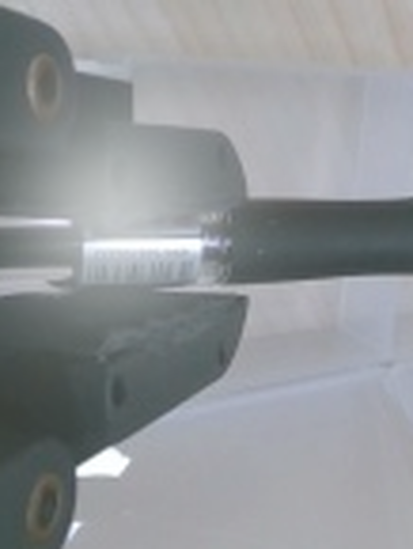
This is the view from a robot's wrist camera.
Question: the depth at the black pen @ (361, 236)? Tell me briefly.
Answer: 108 millimeters.

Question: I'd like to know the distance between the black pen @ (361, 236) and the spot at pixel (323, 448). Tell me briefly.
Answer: Looks like 133 millimeters.

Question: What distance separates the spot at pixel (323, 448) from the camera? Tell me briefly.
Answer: It's about 230 millimeters away.

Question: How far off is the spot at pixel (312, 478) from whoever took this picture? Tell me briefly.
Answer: The camera is 222 millimeters from the spot at pixel (312, 478).

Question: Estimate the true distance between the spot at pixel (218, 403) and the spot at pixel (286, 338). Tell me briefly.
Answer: 24 millimeters

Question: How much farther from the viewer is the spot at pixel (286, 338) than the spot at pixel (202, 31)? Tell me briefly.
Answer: 38 millimeters more distance.

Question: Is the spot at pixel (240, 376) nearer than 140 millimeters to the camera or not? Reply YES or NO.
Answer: NO

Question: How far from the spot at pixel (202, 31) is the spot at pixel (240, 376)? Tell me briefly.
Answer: approx 85 millimeters

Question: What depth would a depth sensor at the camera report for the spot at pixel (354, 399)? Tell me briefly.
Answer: The depth is 232 millimeters.

